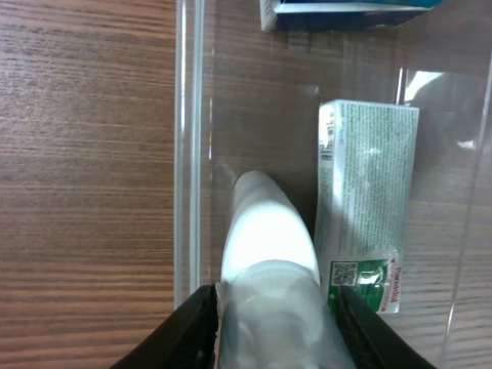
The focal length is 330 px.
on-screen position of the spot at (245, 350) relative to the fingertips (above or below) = Below.
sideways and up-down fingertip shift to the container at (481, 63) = Right 0.133 m, up 0.049 m.
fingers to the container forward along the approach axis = 0.158 m.
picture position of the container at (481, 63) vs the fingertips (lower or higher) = Higher.
